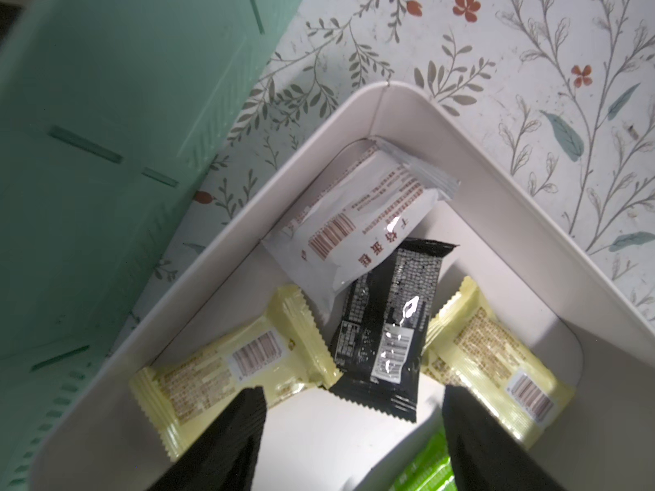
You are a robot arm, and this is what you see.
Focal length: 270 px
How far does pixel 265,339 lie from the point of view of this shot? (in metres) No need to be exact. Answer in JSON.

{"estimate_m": 0.14}

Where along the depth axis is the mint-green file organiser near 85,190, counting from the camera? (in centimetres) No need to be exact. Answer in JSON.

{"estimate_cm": 9}

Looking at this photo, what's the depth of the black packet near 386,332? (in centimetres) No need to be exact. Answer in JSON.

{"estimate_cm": 13}

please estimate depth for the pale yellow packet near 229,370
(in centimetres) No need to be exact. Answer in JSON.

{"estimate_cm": 14}

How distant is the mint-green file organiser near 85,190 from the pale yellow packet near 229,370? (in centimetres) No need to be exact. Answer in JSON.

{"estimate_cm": 9}

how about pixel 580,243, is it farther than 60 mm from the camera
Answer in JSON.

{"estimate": true}

